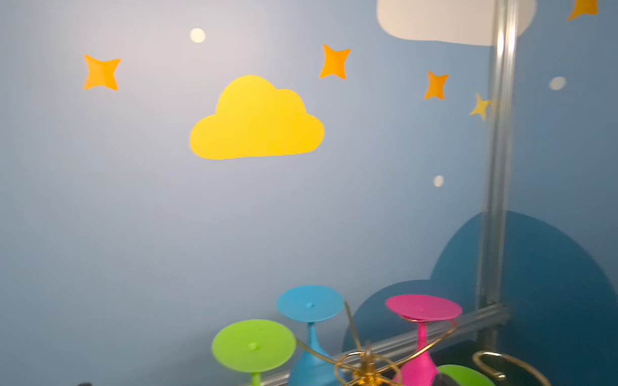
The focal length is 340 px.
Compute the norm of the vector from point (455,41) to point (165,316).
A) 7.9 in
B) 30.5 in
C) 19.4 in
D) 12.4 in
B
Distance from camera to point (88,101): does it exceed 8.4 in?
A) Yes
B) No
A
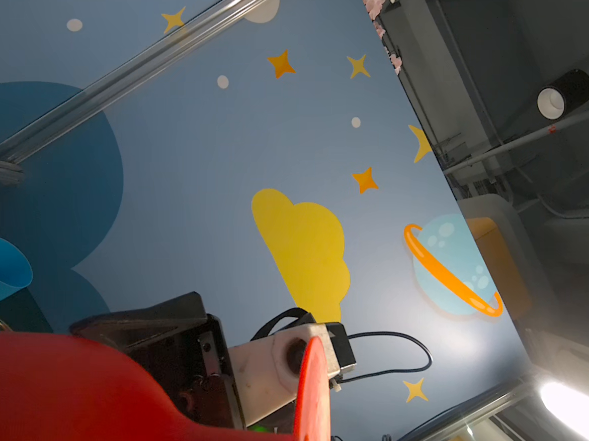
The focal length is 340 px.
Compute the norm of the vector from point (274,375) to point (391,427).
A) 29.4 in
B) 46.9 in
A
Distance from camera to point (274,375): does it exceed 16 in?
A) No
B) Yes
A
